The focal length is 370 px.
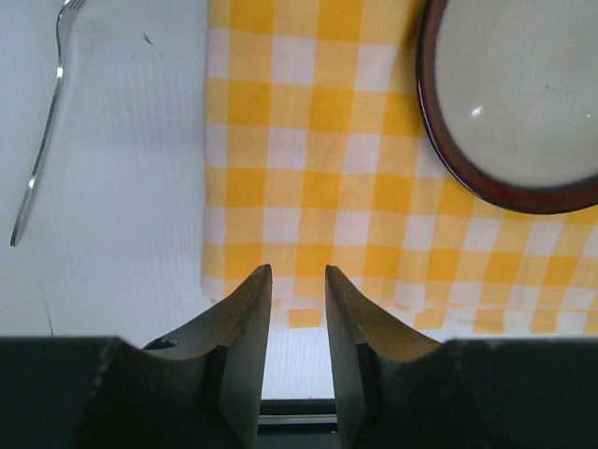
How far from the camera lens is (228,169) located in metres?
0.229

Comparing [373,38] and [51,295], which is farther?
[51,295]

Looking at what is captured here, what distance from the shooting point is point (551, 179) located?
0.811 feet

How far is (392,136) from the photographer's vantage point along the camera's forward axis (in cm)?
23.3

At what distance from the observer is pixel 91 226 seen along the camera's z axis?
0.242 metres

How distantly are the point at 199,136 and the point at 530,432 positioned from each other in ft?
0.744

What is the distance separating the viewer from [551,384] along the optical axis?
0.031 m

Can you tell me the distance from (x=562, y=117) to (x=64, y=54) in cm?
30.6

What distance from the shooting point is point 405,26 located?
0.684 feet

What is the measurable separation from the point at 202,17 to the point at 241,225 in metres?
0.124

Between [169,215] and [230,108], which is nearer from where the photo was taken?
[230,108]

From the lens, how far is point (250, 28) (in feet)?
0.664

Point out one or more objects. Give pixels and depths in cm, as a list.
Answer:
- fork (42, 151): 22.0 cm

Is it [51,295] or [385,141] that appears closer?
[385,141]

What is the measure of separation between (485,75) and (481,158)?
5.1cm

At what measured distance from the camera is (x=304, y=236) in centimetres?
25.2

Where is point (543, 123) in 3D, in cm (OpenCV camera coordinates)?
(15.6, -6.9, 23.4)

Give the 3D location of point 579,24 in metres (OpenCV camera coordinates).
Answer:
(0.165, -0.121, 0.215)
